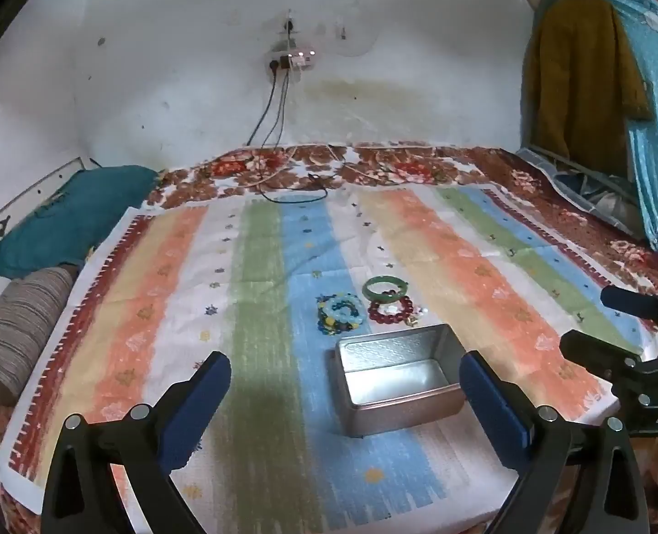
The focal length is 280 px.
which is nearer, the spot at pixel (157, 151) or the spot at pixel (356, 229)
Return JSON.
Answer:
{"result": "spot at pixel (356, 229)"}
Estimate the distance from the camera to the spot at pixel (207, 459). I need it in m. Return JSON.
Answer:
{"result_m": 0.229}
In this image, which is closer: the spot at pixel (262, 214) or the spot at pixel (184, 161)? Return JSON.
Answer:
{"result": "spot at pixel (262, 214)"}
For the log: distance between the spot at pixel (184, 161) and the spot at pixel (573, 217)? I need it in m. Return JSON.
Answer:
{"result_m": 1.570}
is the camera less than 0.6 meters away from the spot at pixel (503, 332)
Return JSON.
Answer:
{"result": true}
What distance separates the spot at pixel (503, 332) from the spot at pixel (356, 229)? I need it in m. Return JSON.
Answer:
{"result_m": 0.393}
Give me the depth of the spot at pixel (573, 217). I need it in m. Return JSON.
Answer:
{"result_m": 0.767}
